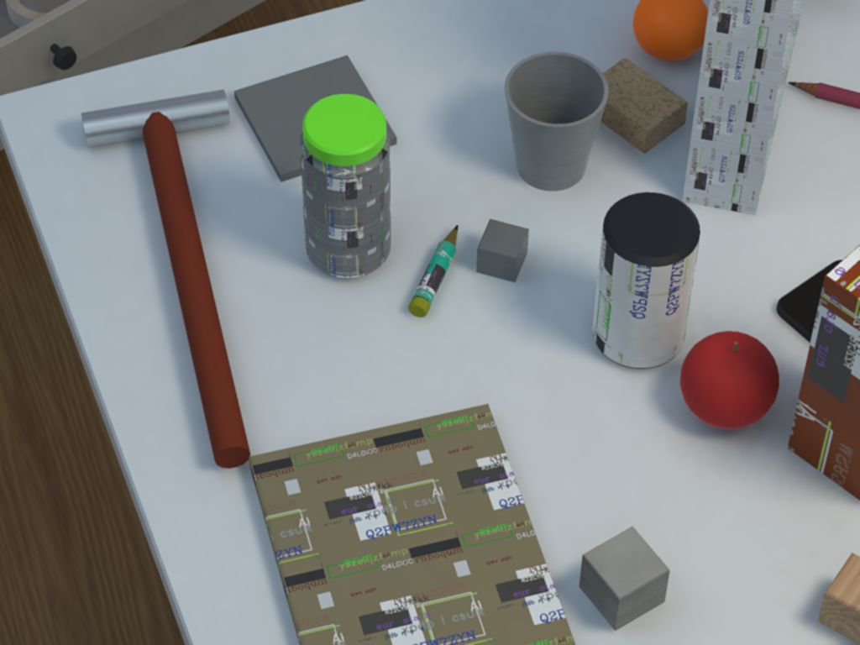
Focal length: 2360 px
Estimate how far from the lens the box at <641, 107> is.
Roughly 1.80 meters
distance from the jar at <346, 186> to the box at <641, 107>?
Roughly 0.28 meters
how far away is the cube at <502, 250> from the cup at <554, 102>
Roughly 0.15 meters
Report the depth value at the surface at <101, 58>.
Roughly 2.74 meters
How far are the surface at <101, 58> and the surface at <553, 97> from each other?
Roughly 1.08 meters
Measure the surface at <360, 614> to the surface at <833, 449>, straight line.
Roughly 0.34 meters
